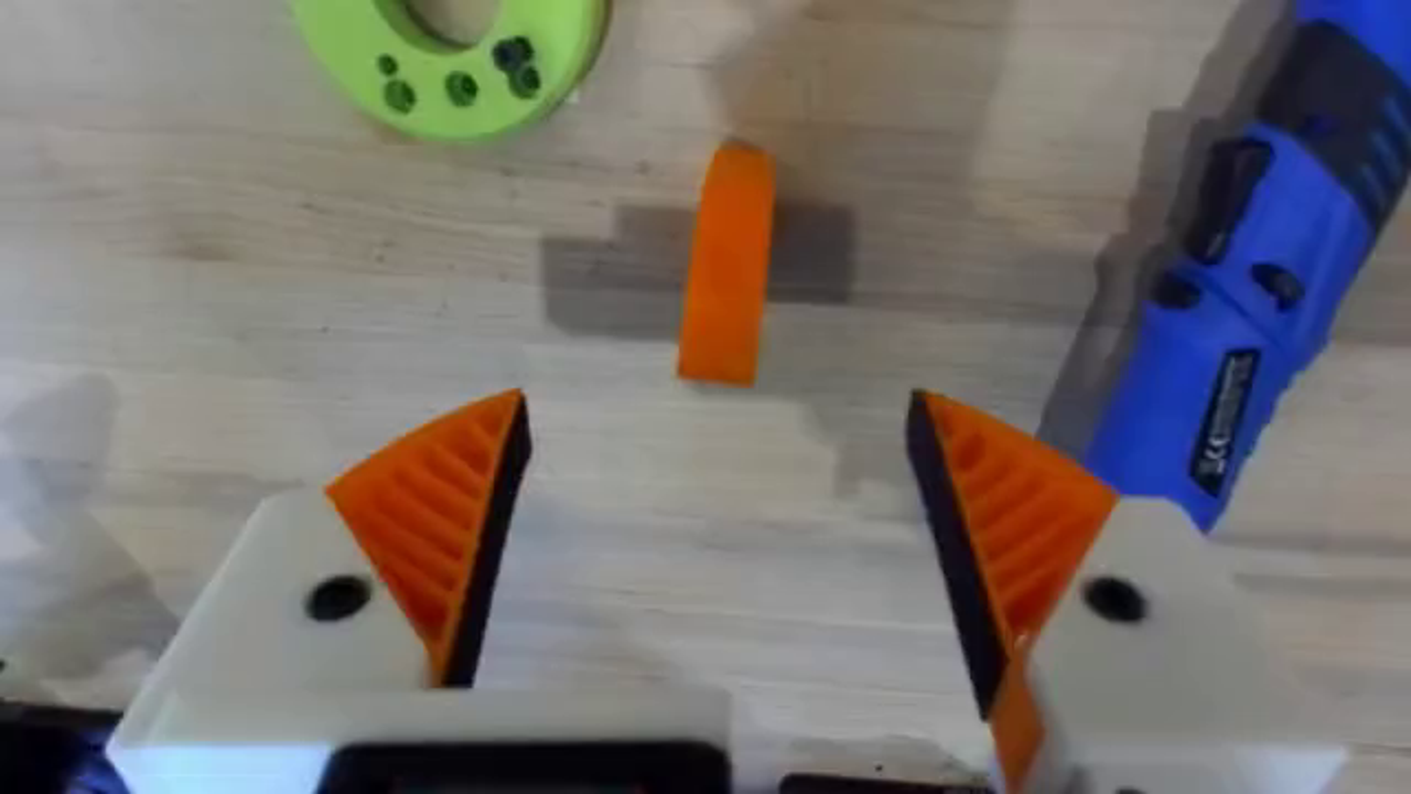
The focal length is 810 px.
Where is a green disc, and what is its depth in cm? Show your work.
Position in the image: (453, 91)
Endpoints: (331, 70), (585, 70)
Apparent span = 585 - 331 = 254 px
Actual span ≈ 7.4 cm
Distance = focal length · actual span / apparent span = 810 · 7.4 / 254 = 23.6 cm
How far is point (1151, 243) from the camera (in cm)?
26.5
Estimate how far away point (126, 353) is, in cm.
30.5
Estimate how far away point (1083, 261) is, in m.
0.269
